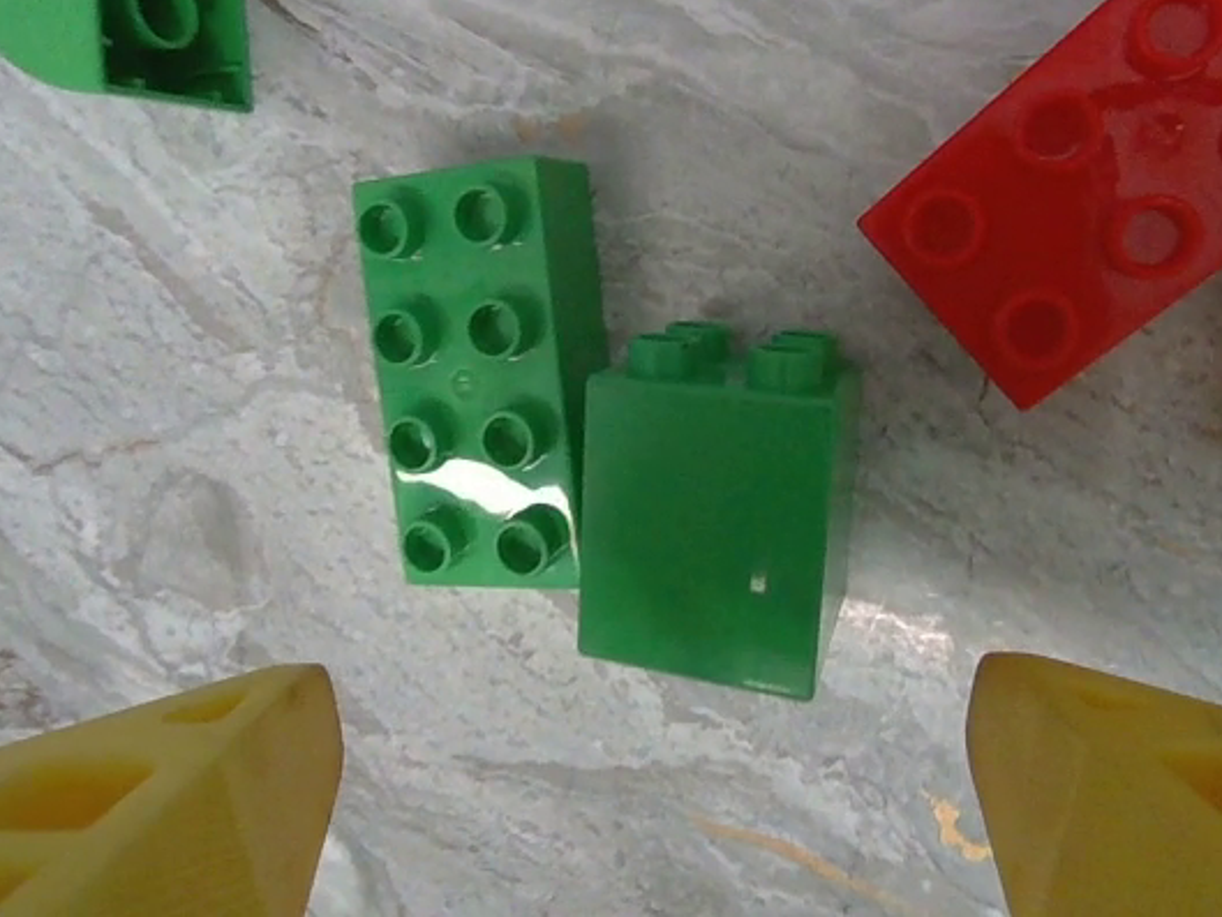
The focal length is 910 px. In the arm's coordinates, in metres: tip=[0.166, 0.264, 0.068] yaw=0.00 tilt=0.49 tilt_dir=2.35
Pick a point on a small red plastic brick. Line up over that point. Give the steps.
Small red plastic brick: at (1213, 95)
Going straight down, the gripper lands at: (714, 627)
Gap right in the picture ≈ 0.055 m
Gap up in the picture ≈ 0.063 m
Picture right, in the arm's axes = (cos(yaw), sin(yaw)) = (cos(0.00), sin(0.00)) = (1.000, 0.000)
Picture up, in the arm's axes = (-sin(yaw), cos(yaw)) = (0.000, 1.000)
Move = gap right × picture right + gap up × picture up = 0.055 × (1.000, 0.000) + 0.063 × (0.000, 1.000) = (0.055, 0.063) m
New position = tip + move = (0.166, 0.264) + (0.055, 0.063) = (0.221, 0.327) m
Length of the move = √(0.055² + 0.063²) = 0.084 m
Lined up already (within 0.02 m)? 0.084 ≥ 0.02, so no
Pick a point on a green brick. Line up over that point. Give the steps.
Green brick: at (717, 449)
Going straight down, the gripper lands at: (714, 627)
Gap right in the picture ≈ 0.001 m
Gap up in the picture ≈ 0.023 m
Picture right, in the arm's axes = (cos(yaw), sin(yaw)) = (cos(0.00), sin(0.00)) = (1.000, 0.000)
Picture up, in the arm's axes = (-sin(yaw), cos(yaw)) = (0.000, 1.000)
Move = gap right × picture right + gap up × picture up = 0.001 × (1.000, 0.000) + 0.023 × (0.000, 1.000) = (0.001, 0.023) m
New position = tip + move = (0.166, 0.264) + (0.001, 0.023) = (0.167, 0.287) m
Length of the move = √(0.001² + 0.023²) = 0.023 m
Lined up already (within 0.02 m)? 0.023 ≥ 0.02, so no
